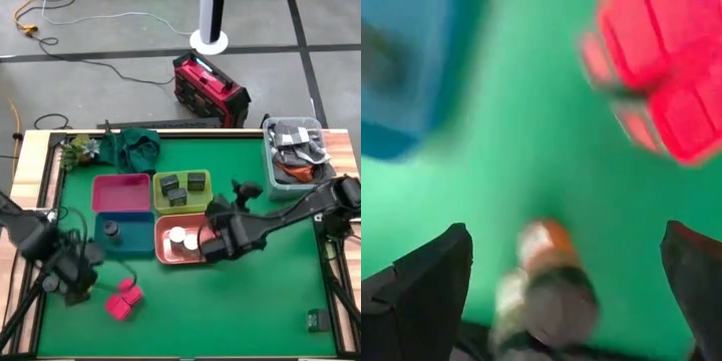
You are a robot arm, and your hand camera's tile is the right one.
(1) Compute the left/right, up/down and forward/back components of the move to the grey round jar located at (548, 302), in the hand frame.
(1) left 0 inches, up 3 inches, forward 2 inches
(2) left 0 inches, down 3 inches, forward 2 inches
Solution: (2) left 0 inches, down 3 inches, forward 2 inches
